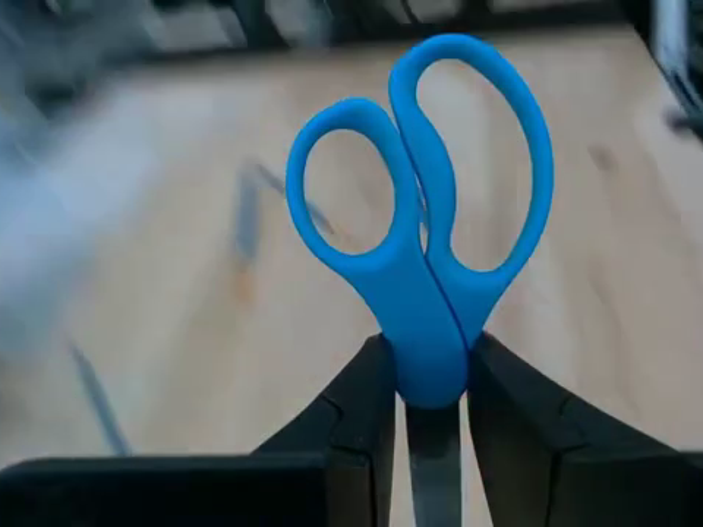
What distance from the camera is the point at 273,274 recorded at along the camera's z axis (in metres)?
0.384

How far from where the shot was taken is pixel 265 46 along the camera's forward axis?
26.06 inches

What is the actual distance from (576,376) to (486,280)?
22.5 cm

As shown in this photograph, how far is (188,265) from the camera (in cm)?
40.8

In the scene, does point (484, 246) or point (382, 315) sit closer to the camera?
point (382, 315)

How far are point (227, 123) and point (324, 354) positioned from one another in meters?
0.349

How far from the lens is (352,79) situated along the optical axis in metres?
0.582

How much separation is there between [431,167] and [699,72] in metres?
0.642

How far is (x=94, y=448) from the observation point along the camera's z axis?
0.307 metres

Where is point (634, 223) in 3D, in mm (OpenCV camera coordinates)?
(221, -31, 355)

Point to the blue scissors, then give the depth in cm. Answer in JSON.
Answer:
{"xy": [418, 220], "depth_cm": 9.4}

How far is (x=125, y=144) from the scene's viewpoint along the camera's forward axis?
0.566 metres

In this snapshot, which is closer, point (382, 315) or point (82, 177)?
point (382, 315)

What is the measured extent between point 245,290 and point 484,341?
301mm

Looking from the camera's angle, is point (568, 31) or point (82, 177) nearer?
point (82, 177)

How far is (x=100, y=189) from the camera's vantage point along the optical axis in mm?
508

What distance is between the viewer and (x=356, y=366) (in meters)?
0.087

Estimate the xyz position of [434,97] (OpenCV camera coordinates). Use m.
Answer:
(0.093, -0.186, 0.527)
